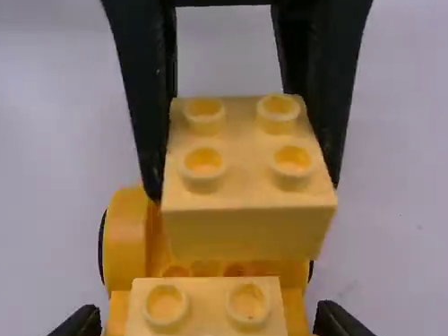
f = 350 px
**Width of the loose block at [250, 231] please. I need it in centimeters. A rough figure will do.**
3 cm

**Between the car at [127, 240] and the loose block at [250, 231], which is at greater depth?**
The car

